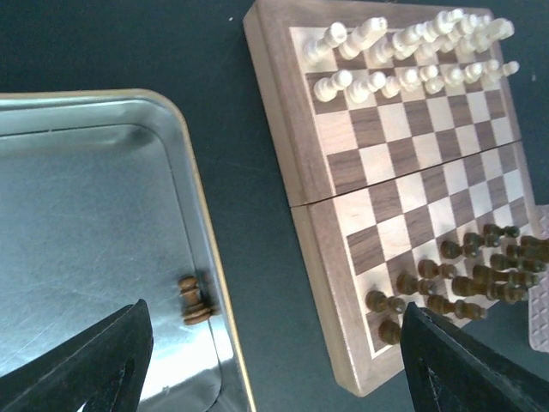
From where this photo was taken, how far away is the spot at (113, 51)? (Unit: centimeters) The camera is 19.9 cm from the spot at (113, 51).
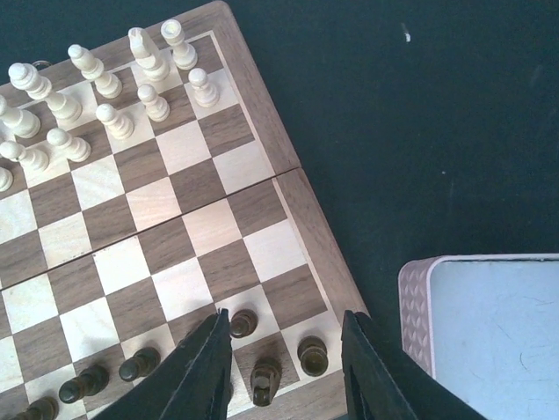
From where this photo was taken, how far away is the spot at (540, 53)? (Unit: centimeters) The camera is 26.0 cm from the spot at (540, 53).
